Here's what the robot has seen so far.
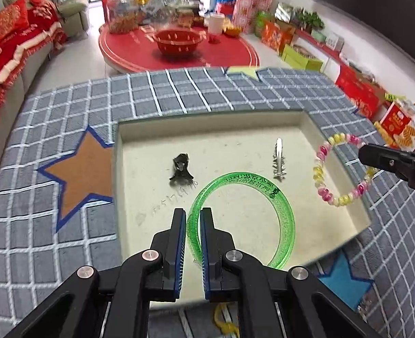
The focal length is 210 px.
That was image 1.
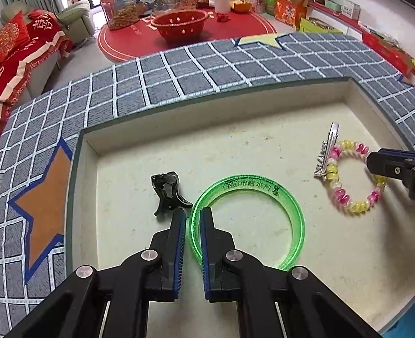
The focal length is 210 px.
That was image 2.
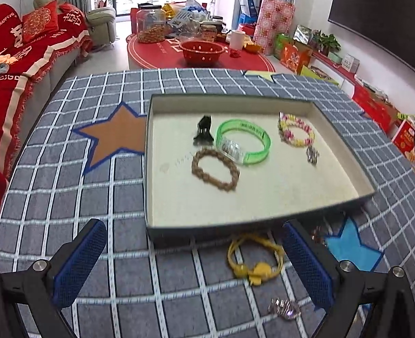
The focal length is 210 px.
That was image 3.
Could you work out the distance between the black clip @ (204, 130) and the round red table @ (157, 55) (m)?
0.747
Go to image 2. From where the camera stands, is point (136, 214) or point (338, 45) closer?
point (136, 214)
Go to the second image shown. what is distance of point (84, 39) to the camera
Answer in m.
1.673
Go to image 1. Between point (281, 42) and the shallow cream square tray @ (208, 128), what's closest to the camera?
shallow cream square tray @ (208, 128)
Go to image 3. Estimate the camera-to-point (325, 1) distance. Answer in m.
1.649
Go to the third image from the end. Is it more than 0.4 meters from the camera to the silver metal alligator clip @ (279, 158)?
no
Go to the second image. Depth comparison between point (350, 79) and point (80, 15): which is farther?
point (80, 15)
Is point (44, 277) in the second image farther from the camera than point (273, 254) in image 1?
no
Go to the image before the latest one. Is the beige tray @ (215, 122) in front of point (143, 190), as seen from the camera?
no
